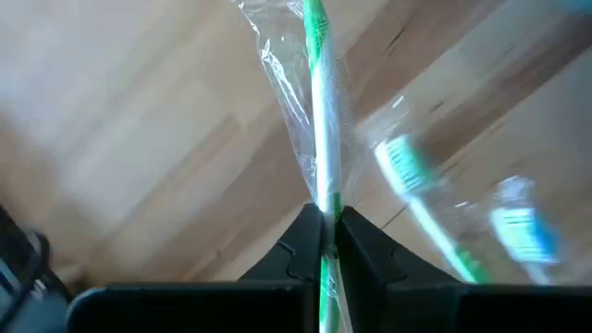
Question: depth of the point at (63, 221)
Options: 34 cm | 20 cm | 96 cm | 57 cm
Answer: 20 cm

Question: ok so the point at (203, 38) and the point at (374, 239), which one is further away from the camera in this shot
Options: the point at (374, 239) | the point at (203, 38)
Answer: the point at (203, 38)

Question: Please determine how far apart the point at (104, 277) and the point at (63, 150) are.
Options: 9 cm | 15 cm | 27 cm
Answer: 9 cm

